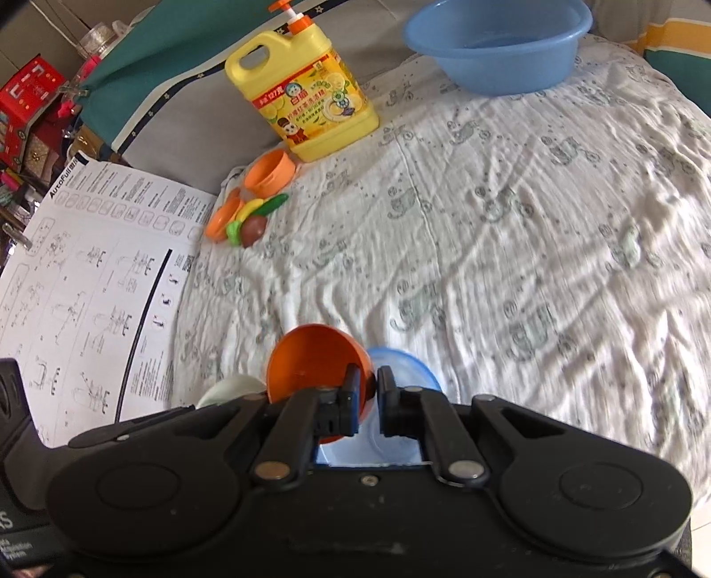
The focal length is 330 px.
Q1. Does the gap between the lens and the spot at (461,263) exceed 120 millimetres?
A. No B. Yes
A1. B. Yes

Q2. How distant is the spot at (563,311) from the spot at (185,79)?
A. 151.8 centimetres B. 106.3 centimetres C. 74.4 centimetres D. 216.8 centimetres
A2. C. 74.4 centimetres

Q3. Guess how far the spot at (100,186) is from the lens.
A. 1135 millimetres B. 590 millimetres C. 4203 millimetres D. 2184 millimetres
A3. B. 590 millimetres

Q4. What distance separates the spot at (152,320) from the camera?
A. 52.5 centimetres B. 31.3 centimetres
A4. A. 52.5 centimetres

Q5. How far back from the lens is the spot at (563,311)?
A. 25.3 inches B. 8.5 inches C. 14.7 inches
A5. B. 8.5 inches

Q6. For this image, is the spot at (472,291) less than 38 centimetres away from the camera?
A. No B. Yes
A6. B. Yes

